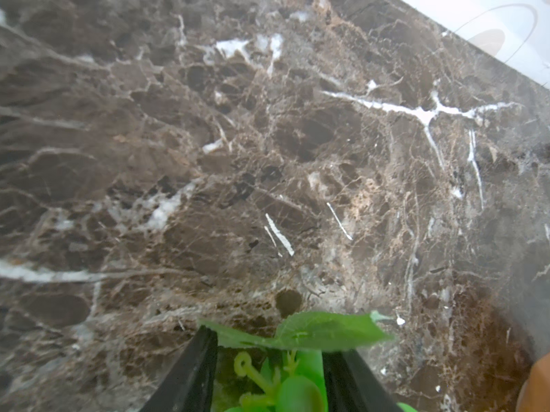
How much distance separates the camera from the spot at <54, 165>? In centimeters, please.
9.0 cm.
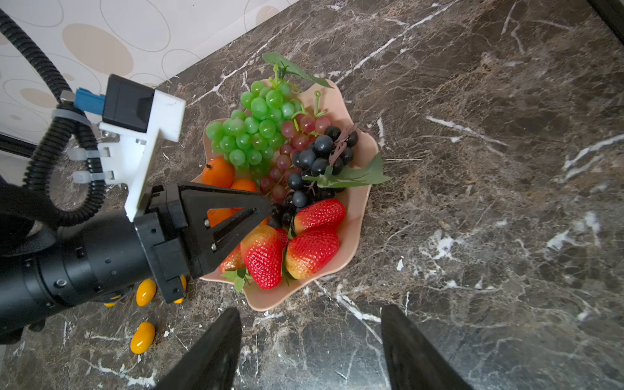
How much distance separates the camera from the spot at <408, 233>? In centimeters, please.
24.1 cm.
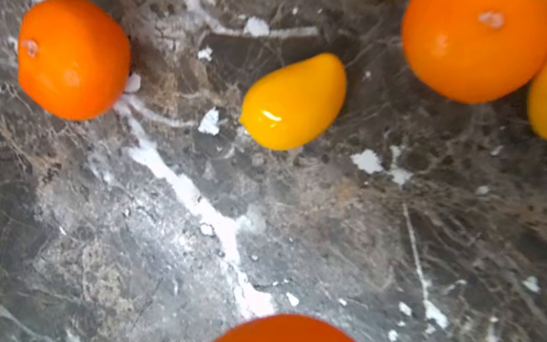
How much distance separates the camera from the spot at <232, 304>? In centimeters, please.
19.1 cm.
